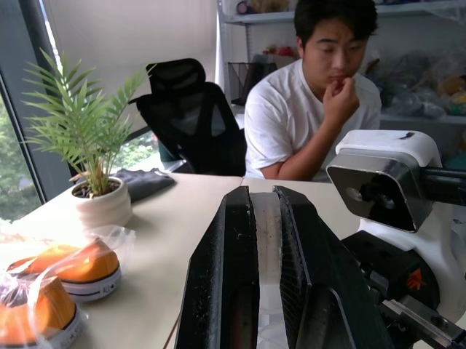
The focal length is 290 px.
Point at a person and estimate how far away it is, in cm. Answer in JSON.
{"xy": [320, 95], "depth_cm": 83.3}
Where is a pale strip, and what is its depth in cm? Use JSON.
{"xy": [266, 240], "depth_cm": 8.4}
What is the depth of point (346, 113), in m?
0.753
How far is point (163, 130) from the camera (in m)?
1.233
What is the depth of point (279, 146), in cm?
84.2
